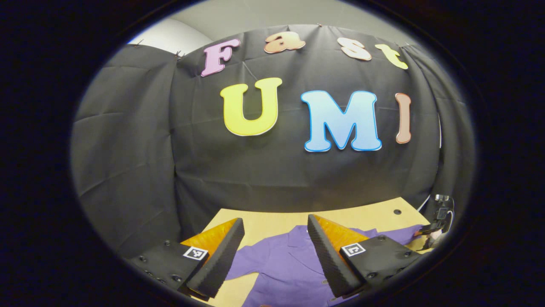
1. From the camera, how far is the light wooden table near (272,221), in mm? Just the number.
638
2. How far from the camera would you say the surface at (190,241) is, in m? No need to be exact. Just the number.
0.08
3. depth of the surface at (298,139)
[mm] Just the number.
664
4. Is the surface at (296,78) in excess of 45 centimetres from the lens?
yes
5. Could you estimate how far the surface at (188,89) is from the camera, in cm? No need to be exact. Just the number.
79
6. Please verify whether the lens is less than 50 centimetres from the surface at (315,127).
no
